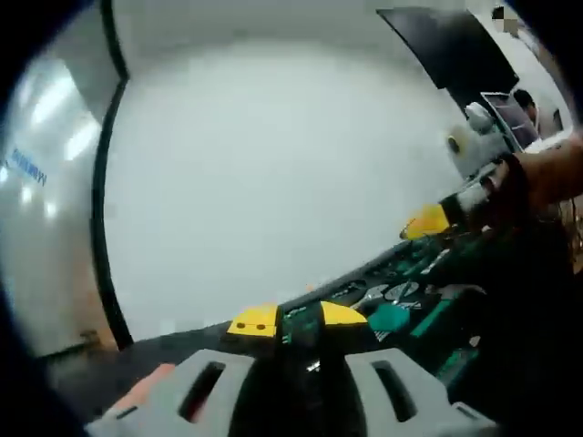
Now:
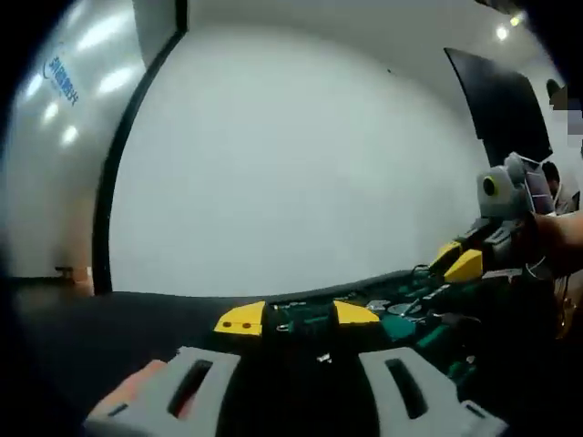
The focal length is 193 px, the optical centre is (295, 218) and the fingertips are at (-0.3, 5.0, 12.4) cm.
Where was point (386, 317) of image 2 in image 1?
[381, 306]
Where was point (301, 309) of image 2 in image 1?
[299, 317]
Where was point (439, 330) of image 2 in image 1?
[438, 310]
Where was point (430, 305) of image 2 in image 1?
[429, 280]
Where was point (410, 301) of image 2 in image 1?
[406, 281]
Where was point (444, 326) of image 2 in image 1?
[443, 303]
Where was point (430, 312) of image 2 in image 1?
[428, 289]
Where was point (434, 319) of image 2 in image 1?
[432, 297]
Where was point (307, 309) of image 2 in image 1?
[304, 314]
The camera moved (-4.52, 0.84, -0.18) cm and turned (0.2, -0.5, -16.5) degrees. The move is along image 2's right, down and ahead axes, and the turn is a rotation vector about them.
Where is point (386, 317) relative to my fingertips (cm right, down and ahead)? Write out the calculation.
Same point in image 1: (381, 306)
Lens distortion: too large to triangulate
Depth by eye: about 21.4 cm
Right of the camera: about 12.3 cm
Down from the camera: about 13.3 cm
Offset = (right, down, depth) - fingertips = (12.3, 13.3, 21.4) - (-0.3, 5.0, 12.4) = (12.6, 8.3, 9.0) cm
Between the fingers? no
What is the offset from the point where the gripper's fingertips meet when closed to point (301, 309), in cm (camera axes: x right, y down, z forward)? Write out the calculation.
Same point in image 1: (299, 317)
Lens distortion: too large to triangulate
Depth by eye: about 30.7 cm
Right of the camera: about 1.0 cm
Down from the camera: about 15.8 cm
Offset = (right, down, depth) - fingertips = (1.0, 15.8, 30.7) - (-0.3, 5.0, 12.4) = (1.3, 10.8, 18.3) cm
Between the fingers? no
